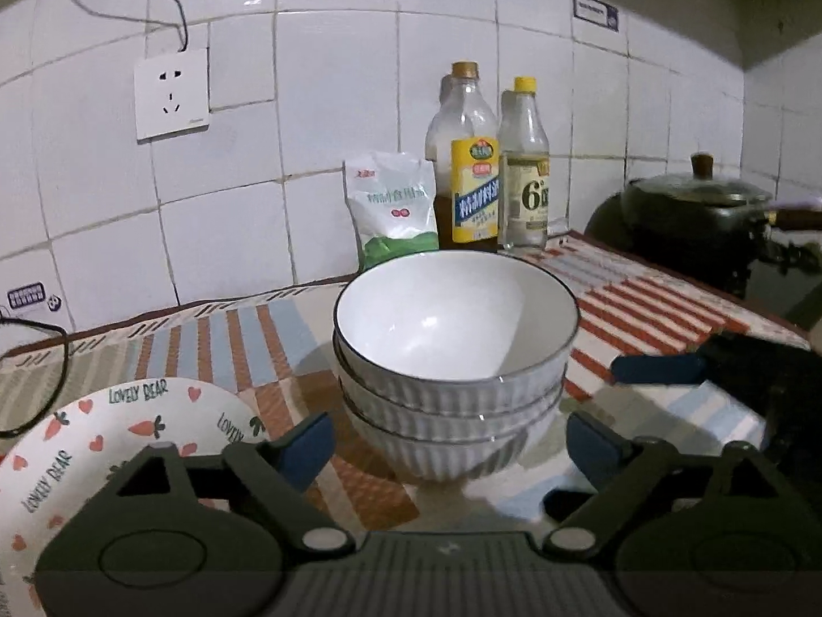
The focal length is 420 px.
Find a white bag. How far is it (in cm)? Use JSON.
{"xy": [392, 207], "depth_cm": 49.9}
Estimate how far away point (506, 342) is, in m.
0.246
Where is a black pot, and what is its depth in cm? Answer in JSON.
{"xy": [696, 212], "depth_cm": 50.6}
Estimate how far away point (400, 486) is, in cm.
22.2
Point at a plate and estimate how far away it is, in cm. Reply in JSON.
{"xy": [101, 438], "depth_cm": 19.6}
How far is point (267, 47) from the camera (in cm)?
37.3
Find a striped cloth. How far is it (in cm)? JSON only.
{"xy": [640, 302], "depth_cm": 43.8}
